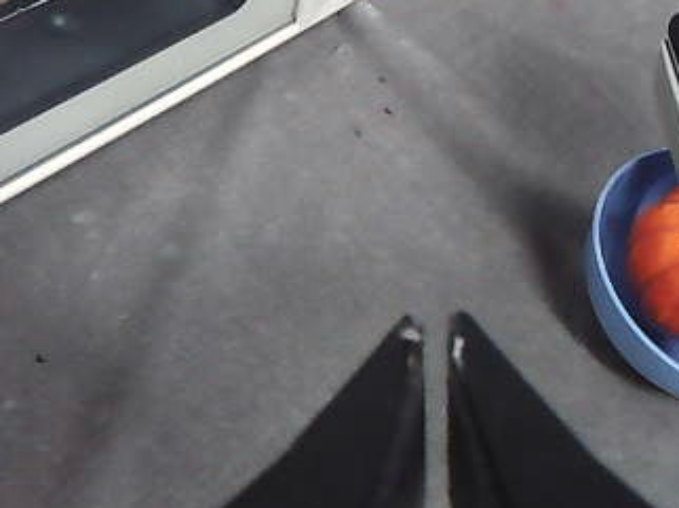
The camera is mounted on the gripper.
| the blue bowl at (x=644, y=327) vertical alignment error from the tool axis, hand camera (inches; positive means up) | -8 |
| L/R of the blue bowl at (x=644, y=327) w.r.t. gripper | right |
